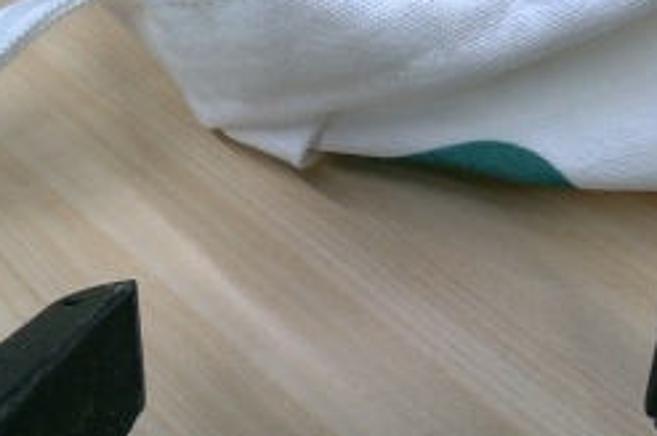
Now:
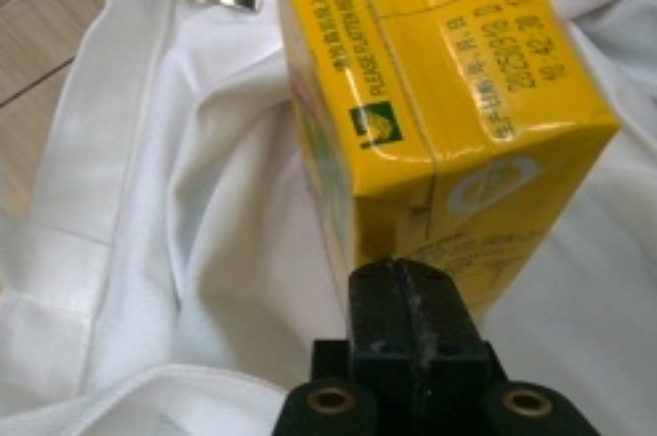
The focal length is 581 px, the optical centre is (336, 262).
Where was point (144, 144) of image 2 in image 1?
out of view
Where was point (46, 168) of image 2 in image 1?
out of view
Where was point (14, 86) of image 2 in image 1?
out of view
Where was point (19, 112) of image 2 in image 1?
out of view
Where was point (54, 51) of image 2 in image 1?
out of view
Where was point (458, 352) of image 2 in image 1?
on the gripper
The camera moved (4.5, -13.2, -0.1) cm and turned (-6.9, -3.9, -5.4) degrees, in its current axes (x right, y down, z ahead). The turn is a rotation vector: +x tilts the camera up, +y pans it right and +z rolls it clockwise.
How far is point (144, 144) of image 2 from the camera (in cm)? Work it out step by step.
In image 1: out of view, so can't triangulate
Estimated depth ≈ 17.6 cm
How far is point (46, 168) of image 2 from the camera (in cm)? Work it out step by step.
In image 1: out of view, so can't triangulate
Estimated depth ≈ 18.2 cm
